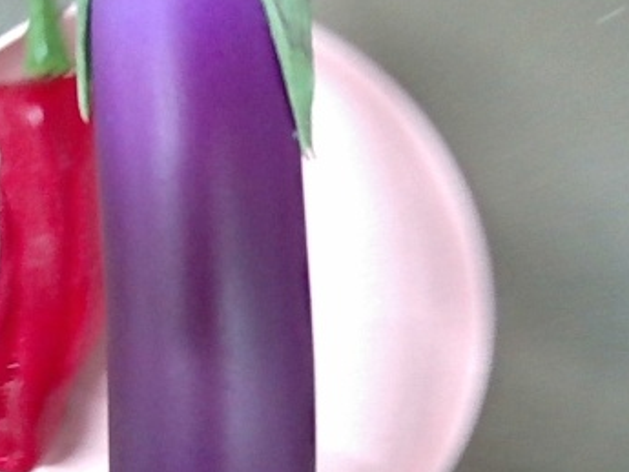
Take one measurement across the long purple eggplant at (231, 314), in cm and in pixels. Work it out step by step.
Real size ≈ 3.3 cm
Endpoints: (107, 316), (308, 313)
Apparent size = sqrt((308 - 107)^2 + (316 - 313)^2) = 201 px
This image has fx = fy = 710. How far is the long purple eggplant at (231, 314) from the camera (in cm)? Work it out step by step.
Distance = focal length * real size / apparent size = 710 * 3.3 / 201 = 11.7 cm
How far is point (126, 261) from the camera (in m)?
0.11
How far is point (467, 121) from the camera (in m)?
0.22
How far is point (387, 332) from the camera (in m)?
0.23
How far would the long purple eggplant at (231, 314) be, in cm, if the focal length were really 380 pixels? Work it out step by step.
Distance = focal length * real size / apparent size = 380 * 3.3 / 201 = 6.2 cm
